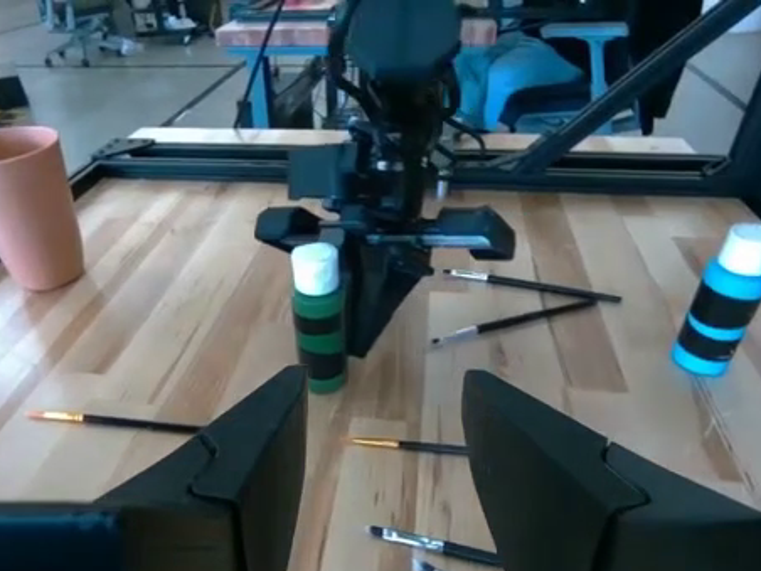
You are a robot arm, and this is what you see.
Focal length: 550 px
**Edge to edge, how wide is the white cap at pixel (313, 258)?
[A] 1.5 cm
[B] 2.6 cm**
B

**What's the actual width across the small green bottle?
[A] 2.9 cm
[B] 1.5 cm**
A

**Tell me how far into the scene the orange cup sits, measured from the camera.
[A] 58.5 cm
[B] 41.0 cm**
B

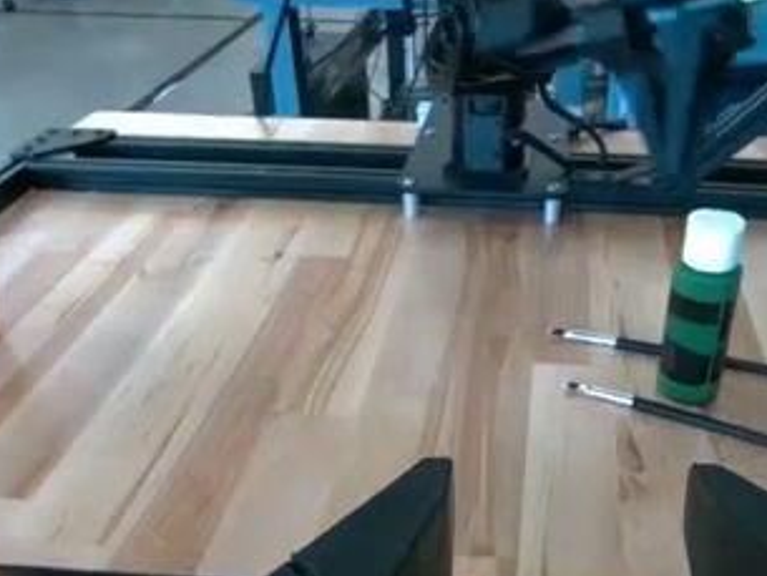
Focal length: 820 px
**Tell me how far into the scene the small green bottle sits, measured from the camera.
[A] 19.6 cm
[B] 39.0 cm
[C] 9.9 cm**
B

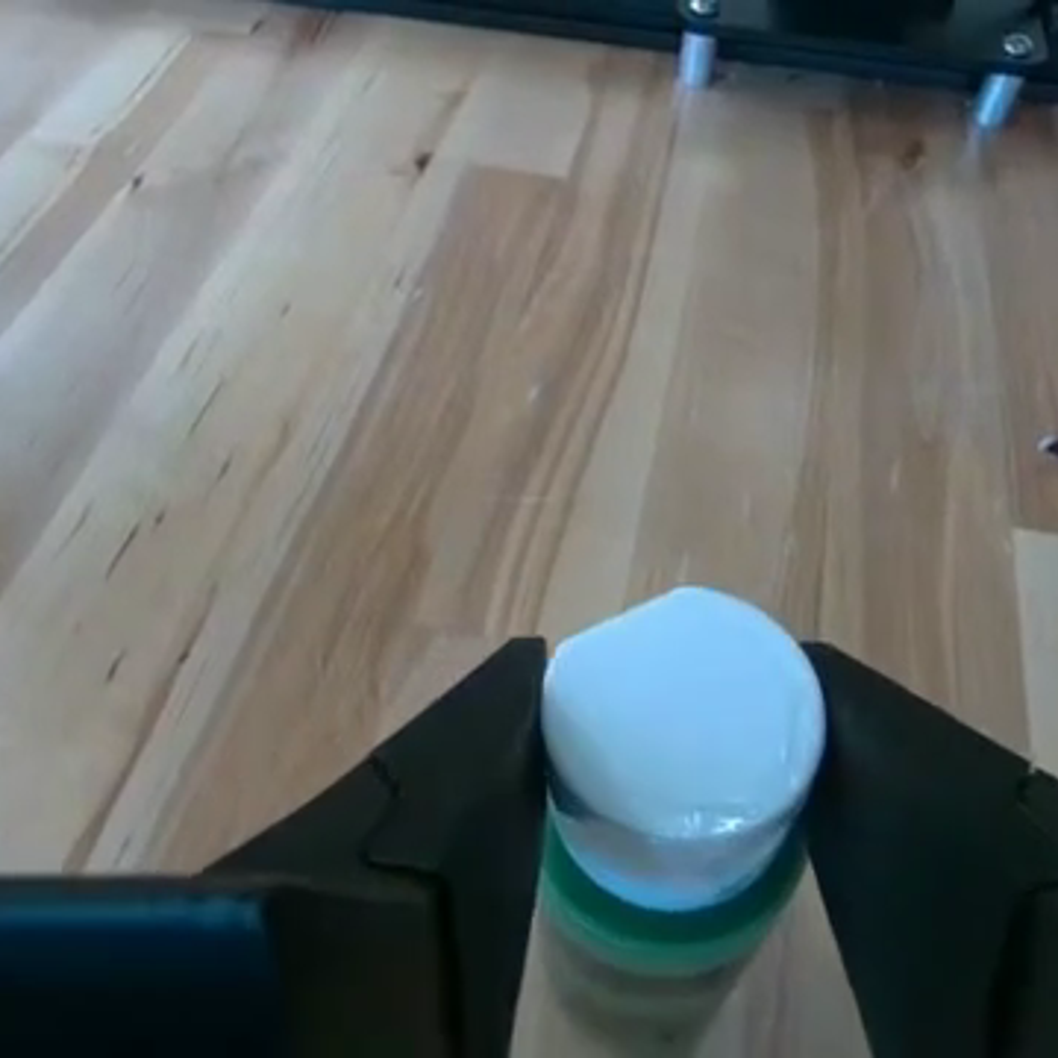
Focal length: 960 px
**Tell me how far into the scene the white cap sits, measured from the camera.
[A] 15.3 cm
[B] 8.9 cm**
B

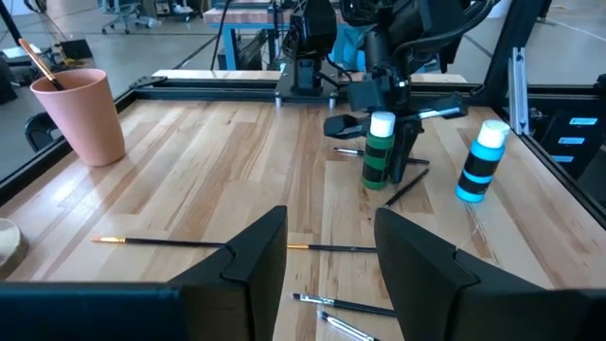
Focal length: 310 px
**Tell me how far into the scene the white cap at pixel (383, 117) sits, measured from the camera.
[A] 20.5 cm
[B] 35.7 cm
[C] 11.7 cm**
B

